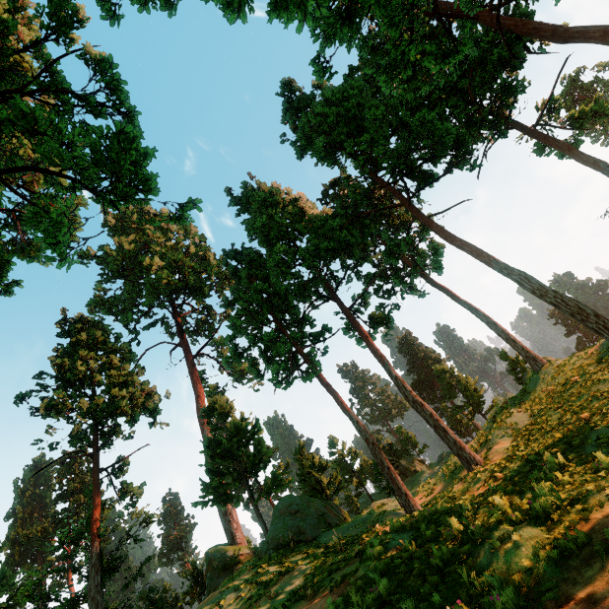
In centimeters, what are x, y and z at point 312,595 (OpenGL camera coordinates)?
(26, -948, -1039)

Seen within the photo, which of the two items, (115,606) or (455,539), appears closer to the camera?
(455,539)

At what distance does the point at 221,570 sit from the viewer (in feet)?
87.0

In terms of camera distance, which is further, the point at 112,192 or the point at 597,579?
the point at 112,192

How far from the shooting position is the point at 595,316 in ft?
44.9

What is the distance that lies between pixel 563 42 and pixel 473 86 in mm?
5970

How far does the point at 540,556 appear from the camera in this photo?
6030 mm

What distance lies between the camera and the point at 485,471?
549 inches

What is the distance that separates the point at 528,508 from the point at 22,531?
85.6 m

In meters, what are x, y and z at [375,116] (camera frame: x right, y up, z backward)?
(4.28, 11.34, -18.96)

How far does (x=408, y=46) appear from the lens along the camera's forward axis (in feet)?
30.5

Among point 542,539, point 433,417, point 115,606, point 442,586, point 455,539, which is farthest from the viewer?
point 115,606

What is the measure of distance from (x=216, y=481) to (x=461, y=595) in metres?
22.9

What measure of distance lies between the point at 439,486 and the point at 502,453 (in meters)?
9.29

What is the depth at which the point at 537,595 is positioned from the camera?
533 cm

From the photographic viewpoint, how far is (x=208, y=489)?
84.0 feet

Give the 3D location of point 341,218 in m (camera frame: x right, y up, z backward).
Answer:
(2.67, 6.33, -23.02)

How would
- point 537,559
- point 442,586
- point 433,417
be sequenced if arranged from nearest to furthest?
point 537,559 < point 442,586 < point 433,417

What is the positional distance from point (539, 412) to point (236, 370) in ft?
113

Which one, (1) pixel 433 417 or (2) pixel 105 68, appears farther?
(1) pixel 433 417

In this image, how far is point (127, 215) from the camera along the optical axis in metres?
47.3

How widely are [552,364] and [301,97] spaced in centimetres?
2800

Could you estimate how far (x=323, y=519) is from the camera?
2191cm
